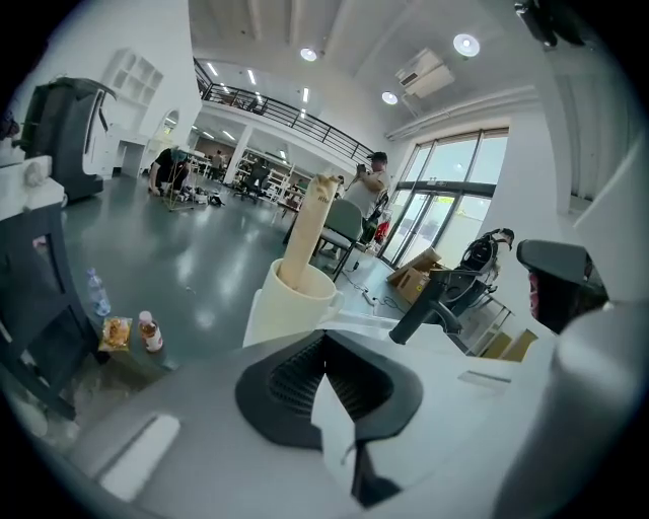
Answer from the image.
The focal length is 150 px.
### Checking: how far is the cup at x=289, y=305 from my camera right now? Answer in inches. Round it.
The depth is 6 inches.

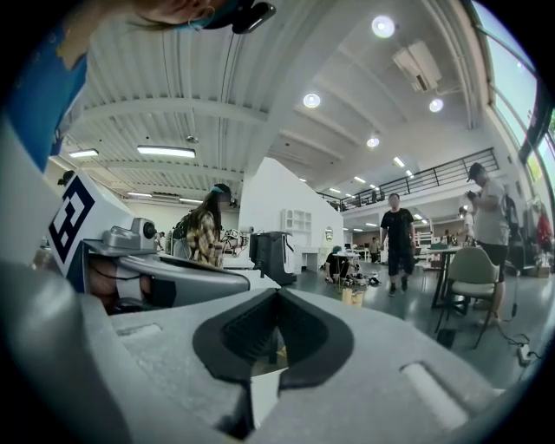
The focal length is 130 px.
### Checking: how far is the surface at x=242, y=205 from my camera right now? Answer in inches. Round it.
The depth is 110 inches.

